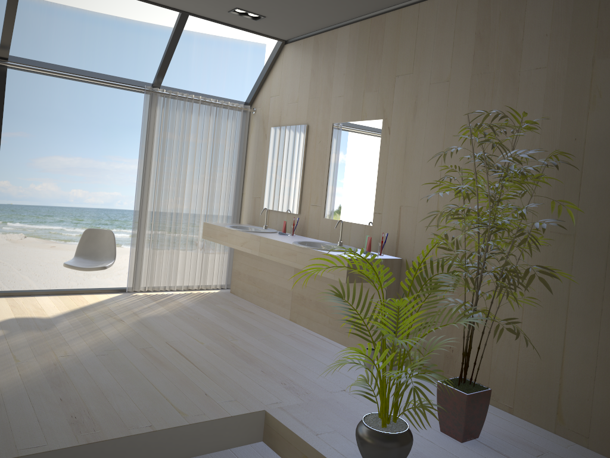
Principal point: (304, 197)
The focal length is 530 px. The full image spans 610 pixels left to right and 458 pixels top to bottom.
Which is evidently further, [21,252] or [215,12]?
[21,252]

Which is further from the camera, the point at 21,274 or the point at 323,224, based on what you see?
the point at 21,274

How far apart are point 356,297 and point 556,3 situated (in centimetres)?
245

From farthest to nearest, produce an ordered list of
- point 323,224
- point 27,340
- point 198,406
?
point 323,224 > point 27,340 > point 198,406

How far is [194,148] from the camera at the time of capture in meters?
5.59

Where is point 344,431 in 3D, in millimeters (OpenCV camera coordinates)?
(201, 1205, 2718)

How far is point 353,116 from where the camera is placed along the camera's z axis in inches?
179

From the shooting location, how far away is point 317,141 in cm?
496

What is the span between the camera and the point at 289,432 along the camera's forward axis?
2684mm

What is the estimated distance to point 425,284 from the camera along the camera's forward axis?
8.04 feet

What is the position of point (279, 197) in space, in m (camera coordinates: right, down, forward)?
(-0.27, 0.00, 5.40)

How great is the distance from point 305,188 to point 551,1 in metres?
2.65

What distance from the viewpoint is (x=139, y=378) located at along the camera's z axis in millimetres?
3163

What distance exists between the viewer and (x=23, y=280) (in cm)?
1403

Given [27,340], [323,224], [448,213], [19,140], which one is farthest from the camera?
[19,140]

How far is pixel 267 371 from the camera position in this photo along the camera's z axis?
11.4 ft

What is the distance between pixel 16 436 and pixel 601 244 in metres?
3.02

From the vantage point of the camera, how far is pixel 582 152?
9.60 ft

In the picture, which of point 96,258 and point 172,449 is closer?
point 172,449

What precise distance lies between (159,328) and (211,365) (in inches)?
36.3

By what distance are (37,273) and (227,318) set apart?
1151 centimetres

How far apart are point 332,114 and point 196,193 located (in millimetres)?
1776

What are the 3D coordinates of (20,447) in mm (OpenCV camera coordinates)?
(-1223, 1075, 2267)
